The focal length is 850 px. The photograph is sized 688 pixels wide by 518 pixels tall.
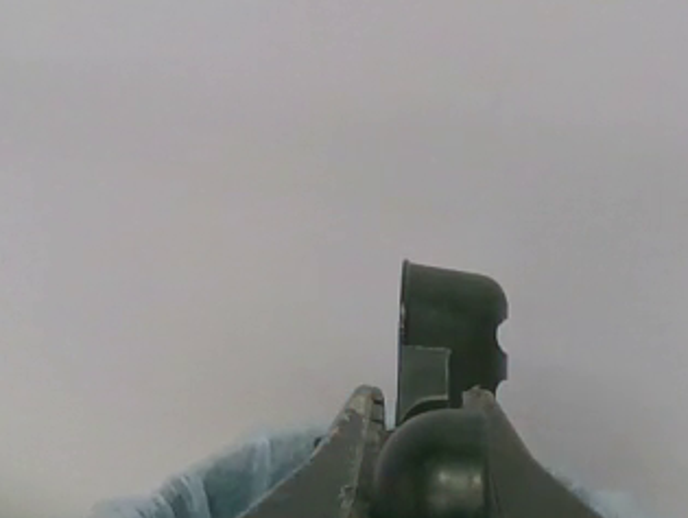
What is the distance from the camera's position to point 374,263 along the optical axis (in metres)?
0.464

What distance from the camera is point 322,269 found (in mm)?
480

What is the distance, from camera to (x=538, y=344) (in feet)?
1.452

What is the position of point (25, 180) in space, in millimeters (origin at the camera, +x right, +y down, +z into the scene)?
(-192, -47, 543)

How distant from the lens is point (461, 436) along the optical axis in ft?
0.352

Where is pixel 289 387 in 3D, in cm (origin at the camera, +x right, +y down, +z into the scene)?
(-3.3, 8.0, 52.6)

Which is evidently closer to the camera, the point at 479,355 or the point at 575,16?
the point at 479,355

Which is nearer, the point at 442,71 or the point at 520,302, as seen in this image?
the point at 442,71

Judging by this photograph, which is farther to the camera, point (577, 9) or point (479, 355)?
point (577, 9)

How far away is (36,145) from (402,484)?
0.475 m

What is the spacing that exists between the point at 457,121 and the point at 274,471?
18.8 centimetres

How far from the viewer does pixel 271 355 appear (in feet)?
1.709

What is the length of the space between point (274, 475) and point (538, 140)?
20.1 cm

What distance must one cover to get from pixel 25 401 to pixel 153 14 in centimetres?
32.1

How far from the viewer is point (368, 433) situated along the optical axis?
0.119m

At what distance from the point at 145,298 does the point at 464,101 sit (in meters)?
0.247

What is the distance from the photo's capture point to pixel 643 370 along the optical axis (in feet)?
1.389

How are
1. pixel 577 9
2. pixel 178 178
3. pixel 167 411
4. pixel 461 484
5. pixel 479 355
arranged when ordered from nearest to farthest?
pixel 461 484, pixel 479 355, pixel 577 9, pixel 178 178, pixel 167 411

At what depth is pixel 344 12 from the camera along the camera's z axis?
416 millimetres

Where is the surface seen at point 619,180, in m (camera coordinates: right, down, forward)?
(0.129, -0.037, 0.391)

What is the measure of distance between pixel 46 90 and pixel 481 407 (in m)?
0.438

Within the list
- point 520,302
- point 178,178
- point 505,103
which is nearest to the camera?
point 505,103

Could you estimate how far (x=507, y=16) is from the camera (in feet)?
1.261
